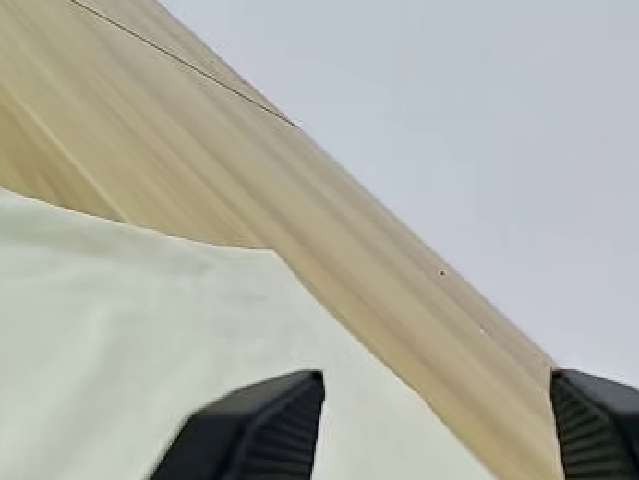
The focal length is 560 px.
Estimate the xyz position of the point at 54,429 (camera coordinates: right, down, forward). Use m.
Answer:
(-0.097, 0.070, 0.211)

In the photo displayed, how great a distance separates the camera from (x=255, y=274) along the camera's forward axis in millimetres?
390

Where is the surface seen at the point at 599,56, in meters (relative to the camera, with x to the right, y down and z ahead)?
(0.294, -0.191, 0.604)

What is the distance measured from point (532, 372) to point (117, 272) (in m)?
0.456

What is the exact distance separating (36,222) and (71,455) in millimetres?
121

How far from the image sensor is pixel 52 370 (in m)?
0.231

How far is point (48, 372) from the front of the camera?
0.229 meters

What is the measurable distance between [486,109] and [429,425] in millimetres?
426

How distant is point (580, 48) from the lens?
61.4cm

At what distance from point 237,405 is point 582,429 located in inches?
1.96

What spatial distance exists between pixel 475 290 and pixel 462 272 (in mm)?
27

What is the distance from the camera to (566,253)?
601mm

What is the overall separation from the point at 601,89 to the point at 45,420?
600mm

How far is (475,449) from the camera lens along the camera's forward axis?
366 mm

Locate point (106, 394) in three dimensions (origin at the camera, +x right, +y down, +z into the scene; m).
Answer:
(-0.088, 0.064, 0.237)

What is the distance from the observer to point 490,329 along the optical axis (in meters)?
0.614

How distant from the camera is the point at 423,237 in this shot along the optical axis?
69.0 cm

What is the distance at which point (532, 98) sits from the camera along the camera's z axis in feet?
2.097
